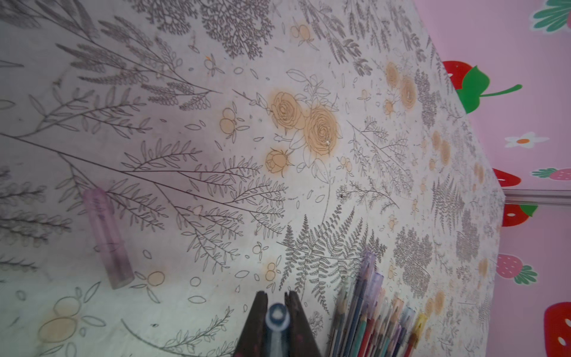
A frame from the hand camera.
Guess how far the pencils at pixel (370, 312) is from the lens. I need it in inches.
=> The depth is 9 in.
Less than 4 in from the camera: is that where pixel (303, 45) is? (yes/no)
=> no
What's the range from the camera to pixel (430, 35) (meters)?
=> It's 0.32 m away.
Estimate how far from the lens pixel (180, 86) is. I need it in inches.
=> 5 in.
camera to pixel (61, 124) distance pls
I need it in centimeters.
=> 9 cm or so.
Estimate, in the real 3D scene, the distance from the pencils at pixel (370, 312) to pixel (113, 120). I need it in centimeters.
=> I get 28 cm.
